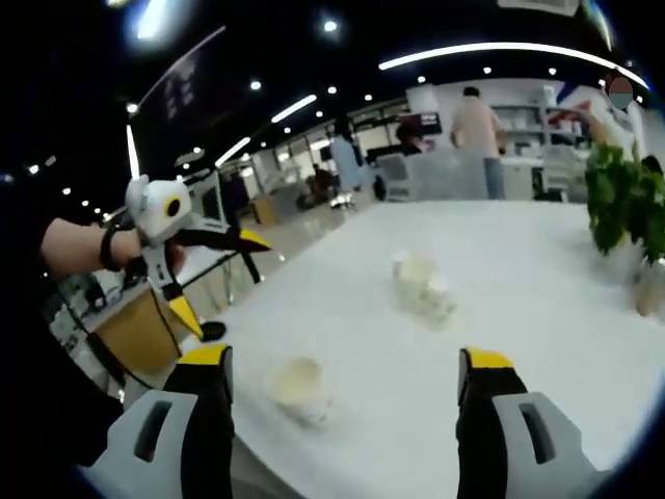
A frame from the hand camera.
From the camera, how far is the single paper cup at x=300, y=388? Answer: Maybe 21 centimeters.
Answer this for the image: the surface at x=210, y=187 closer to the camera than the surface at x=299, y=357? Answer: no
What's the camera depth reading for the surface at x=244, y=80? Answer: It's 254 centimeters away.
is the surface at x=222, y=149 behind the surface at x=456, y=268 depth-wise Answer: yes
